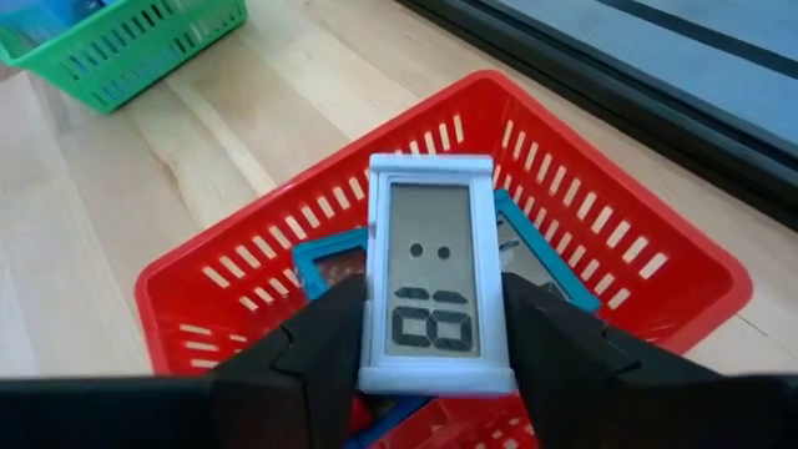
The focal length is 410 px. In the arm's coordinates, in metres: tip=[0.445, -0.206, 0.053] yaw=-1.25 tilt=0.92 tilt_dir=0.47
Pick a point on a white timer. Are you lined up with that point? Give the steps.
White timer: at (432, 281)
Where the gripper would land if lowered straight down: (436, 290)
Offset right in the picture ≈ 0.000 m
Offset up in the picture ≈ -0.001 m
Picture right, in the arm's axes = (cos(yaw), sin(yaw)) = (cos(-1.25), sin(-1.25)) = (0.315, -0.949)
Picture up, in the arm's axes = (-sin(yaw), cos(yaw)) = (0.949, 0.315)
Move = offset right × picture right + offset up × picture up = 0.000 × (0.315, -0.949) + (-0.001) × (0.949, 0.315) = (-0.001, 0.000) m
Goal = tip + move = (0.445, -0.206) + (-0.001, 0.000) = (0.444, -0.206) m
Distance to move = √((-0.001)² + 0.000²) = 0.001 m
Lined up (within 0.02 m)? 0.001 < 0.02, so yes
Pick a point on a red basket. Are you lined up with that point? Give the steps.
Red basket: at (586, 270)
Where the gripper would land if lowered straight down: (436, 290)
Offset right in the picture ≈ 0.053 m
Offset up in the picture ≈ 0.024 m
Picture right, in the arm's axes = (cos(yaw), sin(yaw)) = (cos(-1.25), sin(-1.25)) = (0.315, -0.949)
Picture up, in the arm's axes = (-sin(yaw), cos(yaw)) = (0.949, 0.315)
Move = offset right × picture right + offset up × picture up = 0.053 × (0.315, -0.949) + 0.024 × (0.949, 0.315) = (0.039, -0.043) m
Goal = tip + move = (0.445, -0.206) + (0.039, -0.043) = (0.484, -0.249) m
Distance to move = √(0.039² + (-0.043)²) = 0.058 m
Lined up (within 0.02 m)? 0.058 ≥ 0.02, so no
